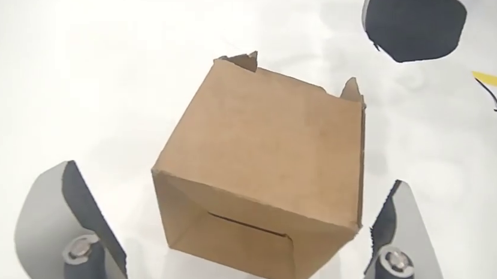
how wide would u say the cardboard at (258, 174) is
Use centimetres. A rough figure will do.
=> Approx. 8cm
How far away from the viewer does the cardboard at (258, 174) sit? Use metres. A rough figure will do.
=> Approx. 0.11m
